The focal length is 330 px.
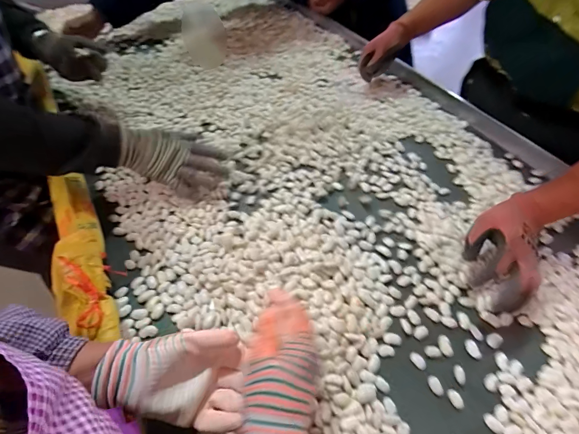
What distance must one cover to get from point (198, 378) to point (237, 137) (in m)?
0.495

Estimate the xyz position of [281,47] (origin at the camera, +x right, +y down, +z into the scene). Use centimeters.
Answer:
(-2.2, -47.9, 92.4)

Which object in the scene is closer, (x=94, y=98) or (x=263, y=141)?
(x=263, y=141)

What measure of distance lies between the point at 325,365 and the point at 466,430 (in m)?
0.177

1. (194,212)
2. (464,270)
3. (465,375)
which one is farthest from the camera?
(194,212)

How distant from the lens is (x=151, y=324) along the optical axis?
1.466ft

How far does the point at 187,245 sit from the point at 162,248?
0.038m

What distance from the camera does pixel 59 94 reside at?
0.788 metres

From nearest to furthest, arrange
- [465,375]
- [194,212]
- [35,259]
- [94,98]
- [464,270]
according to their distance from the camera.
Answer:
[465,375]
[464,270]
[194,212]
[35,259]
[94,98]

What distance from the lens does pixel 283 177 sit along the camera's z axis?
2.069 feet

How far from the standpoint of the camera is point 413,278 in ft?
1.632

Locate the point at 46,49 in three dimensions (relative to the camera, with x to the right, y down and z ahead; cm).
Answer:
(-48.7, -33.5, 65.5)

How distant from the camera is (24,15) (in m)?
0.715

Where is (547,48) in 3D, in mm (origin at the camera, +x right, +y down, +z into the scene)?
(409, -267, 517)

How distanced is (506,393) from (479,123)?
0.574m

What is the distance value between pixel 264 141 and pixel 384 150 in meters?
0.250

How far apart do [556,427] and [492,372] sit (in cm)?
7.8

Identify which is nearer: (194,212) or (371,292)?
(371,292)

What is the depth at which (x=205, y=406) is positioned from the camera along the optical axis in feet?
1.131

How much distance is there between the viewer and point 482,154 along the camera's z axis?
669mm

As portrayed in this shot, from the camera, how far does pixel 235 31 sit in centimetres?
98.7

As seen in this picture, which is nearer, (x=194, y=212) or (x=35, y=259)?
(x=194, y=212)

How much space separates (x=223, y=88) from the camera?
0.801 metres
